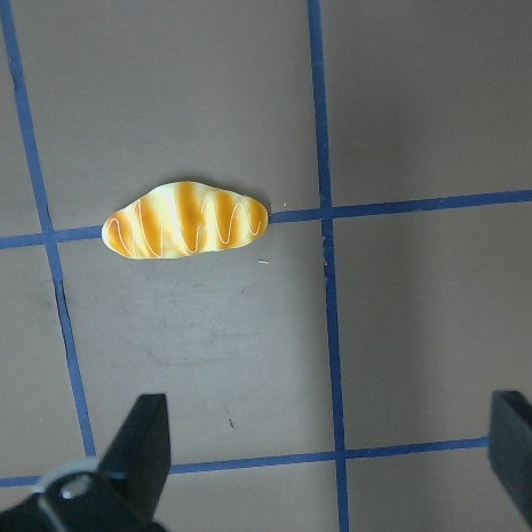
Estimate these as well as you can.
For this image, determine the depth of the toy bread roll.
1. 42.8 cm
2. 24.2 cm
3. 75.8 cm
4. 13.6 cm
Answer: 1
You're looking through the wrist camera. How would you move to aim straight at the toy bread roll?
1. left by 10.2 cm, then down by 2.3 cm
2. right by 10.2 cm, then up by 2.3 cm
3. right by 10.2 cm, then down by 2.3 cm
4. left by 10.2 cm, then up by 2.3 cm
Answer: 4
